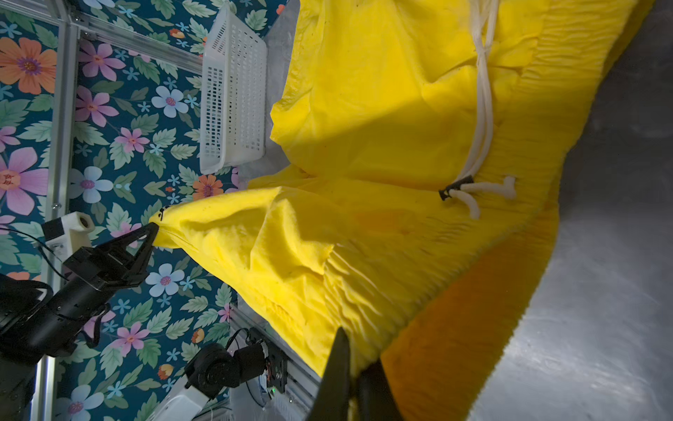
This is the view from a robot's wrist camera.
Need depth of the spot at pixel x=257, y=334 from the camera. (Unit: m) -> 0.584 m
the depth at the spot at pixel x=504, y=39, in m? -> 0.179 m
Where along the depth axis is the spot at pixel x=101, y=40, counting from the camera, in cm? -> 62.9 cm
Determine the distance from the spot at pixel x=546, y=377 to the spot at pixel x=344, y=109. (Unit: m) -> 0.330 m
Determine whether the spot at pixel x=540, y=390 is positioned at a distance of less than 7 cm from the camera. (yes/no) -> no
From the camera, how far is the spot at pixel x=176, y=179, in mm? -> 724 mm
